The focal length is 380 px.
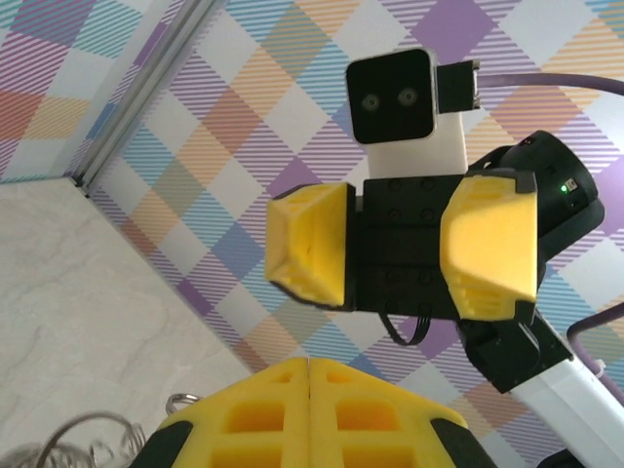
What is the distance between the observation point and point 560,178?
0.743 ft

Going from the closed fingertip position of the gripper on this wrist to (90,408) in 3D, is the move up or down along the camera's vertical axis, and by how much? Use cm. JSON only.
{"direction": "down", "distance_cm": 18.3}

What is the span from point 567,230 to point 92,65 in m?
0.669

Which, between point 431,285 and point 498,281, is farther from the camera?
point 431,285

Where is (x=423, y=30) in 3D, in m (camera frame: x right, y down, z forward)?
(0.179, -0.313, 0.581)

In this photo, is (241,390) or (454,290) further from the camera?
(454,290)

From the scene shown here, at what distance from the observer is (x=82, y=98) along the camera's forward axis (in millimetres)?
634

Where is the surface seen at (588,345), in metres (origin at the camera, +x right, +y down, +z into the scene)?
(0.464, 0.182, 0.623)

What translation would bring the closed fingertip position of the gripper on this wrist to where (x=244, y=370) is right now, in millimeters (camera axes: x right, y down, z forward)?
(-118, 218, 625)

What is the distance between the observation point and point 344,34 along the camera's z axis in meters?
0.613

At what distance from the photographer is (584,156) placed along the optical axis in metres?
0.562

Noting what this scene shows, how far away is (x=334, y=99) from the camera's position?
64.2 cm

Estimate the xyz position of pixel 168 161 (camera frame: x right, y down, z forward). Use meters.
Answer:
(-0.273, -0.146, 0.752)

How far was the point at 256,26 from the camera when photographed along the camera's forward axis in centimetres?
64.7

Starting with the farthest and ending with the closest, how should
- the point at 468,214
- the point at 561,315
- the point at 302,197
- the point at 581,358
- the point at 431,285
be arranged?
the point at 561,315 → the point at 581,358 → the point at 431,285 → the point at 302,197 → the point at 468,214

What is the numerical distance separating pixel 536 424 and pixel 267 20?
33.45 inches

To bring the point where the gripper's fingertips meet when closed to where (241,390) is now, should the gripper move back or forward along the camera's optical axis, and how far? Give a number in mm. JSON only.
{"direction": "back", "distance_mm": 19}

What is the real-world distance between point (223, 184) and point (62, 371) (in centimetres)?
39.9

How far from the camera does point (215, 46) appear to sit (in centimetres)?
67.3

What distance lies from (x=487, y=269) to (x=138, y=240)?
812 millimetres

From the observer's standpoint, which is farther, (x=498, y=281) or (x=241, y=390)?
(x=498, y=281)

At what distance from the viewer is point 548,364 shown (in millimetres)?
260

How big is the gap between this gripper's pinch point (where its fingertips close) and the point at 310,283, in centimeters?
6.1

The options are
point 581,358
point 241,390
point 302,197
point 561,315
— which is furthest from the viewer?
point 561,315

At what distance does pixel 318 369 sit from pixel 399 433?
25 mm

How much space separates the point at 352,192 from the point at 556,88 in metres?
0.535

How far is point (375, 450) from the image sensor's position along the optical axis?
59 millimetres
